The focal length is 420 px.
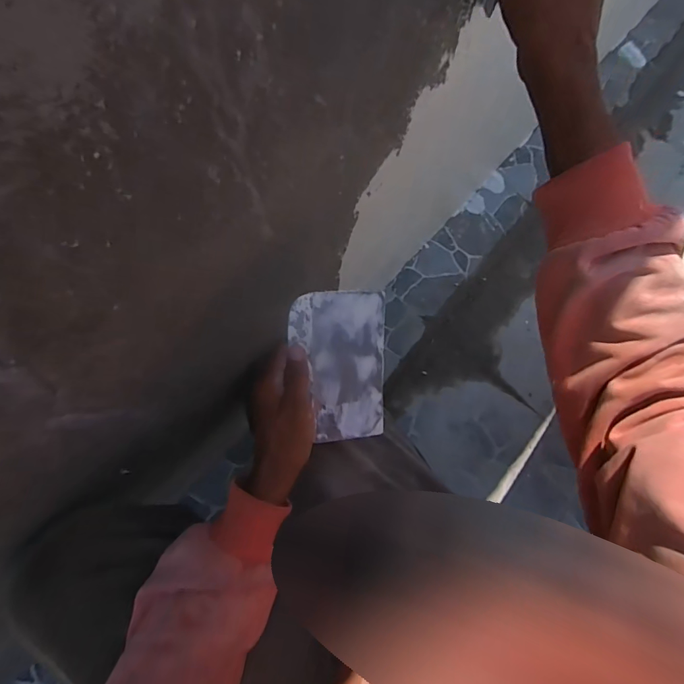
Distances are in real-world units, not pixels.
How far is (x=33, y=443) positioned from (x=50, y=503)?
0.365 ft

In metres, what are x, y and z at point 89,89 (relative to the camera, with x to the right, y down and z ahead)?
(-0.102, -0.102, 0.171)

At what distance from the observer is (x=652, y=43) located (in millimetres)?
1057

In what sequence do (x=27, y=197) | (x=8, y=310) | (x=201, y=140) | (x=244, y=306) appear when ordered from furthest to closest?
1. (x=244, y=306)
2. (x=201, y=140)
3. (x=8, y=310)
4. (x=27, y=197)

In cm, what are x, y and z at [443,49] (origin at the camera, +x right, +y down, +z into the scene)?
(9.1, -26.2, 37.8)

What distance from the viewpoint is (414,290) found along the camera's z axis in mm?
877

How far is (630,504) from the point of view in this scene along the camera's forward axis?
0.243 m

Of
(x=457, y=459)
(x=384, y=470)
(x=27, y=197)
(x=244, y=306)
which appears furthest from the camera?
(x=457, y=459)

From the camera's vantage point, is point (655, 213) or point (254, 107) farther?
point (655, 213)

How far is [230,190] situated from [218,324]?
6.07 inches

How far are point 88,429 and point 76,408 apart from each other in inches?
1.61

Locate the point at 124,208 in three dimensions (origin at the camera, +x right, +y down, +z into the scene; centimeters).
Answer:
(-11.6, -7.1, 22.3)

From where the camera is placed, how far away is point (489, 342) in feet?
2.778

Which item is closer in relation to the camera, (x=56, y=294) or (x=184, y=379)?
(x=56, y=294)

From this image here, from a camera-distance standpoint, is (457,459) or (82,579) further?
(457,459)

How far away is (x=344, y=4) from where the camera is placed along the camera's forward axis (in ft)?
0.812

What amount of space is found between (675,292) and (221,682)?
1.422ft

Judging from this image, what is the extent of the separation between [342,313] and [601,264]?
209 mm

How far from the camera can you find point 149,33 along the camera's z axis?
175 millimetres

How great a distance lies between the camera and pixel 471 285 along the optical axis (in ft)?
2.866

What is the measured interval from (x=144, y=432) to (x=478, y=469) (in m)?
0.592

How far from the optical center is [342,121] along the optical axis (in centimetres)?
33.0

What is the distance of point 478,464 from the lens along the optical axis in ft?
2.582
